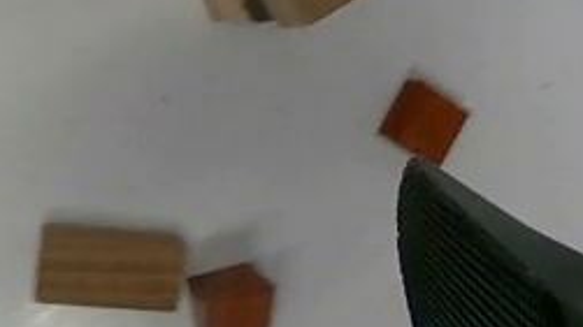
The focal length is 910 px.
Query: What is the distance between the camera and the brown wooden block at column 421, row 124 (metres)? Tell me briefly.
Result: The depth of the brown wooden block at column 421, row 124 is 0.405 m.
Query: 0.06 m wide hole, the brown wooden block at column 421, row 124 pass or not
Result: yes
